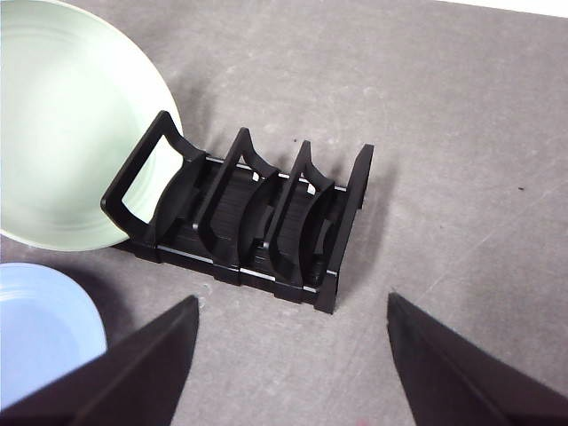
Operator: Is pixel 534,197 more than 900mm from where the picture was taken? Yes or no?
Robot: no
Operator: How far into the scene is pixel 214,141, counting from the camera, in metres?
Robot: approximately 0.432m
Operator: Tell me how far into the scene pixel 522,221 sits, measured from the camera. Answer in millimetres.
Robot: approximately 362mm
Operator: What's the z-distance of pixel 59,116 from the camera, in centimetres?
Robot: approximately 33.8cm
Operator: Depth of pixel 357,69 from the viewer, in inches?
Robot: approximately 18.9in
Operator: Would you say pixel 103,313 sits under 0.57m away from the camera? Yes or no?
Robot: yes
